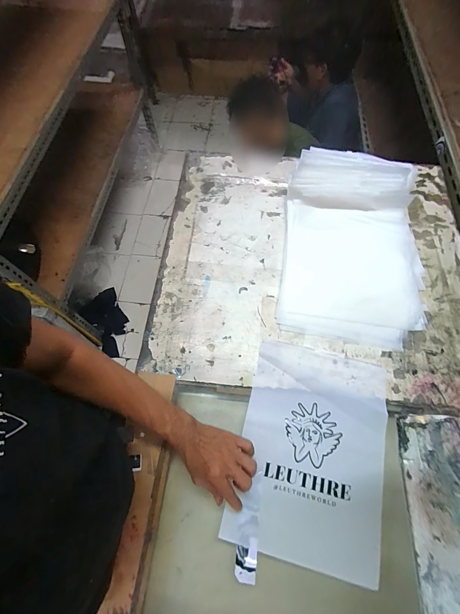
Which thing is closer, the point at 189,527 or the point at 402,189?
the point at 189,527

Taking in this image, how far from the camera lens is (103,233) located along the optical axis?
1576mm

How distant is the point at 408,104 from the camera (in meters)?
1.32

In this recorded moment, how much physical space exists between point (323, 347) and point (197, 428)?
294mm

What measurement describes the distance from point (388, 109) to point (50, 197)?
1666 mm

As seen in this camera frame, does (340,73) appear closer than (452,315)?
No

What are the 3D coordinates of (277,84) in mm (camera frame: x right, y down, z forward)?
(260, -1231, 1492)

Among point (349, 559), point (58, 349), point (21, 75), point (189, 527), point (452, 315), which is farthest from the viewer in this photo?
point (21, 75)

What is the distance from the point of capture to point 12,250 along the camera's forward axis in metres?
1.04

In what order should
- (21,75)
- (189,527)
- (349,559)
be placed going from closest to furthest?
(349,559) < (189,527) < (21,75)

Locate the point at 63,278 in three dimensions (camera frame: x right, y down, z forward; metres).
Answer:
(-0.652, -0.109, 1.055)

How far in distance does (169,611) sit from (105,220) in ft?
5.54

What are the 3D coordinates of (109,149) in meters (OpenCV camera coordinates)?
(-0.606, -0.791, 1.355)

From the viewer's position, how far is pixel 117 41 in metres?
1.97

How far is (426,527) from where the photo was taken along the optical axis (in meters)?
0.17

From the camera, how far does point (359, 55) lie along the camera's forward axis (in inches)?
48.67

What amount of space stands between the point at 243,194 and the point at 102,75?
2.23 metres

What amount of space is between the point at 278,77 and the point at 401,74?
0.59 metres

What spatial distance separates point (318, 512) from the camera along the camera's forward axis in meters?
0.44

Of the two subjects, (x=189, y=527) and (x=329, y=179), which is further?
(x=329, y=179)

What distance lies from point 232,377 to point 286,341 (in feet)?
0.45

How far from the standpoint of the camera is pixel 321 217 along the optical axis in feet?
2.07

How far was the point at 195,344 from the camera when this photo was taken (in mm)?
561
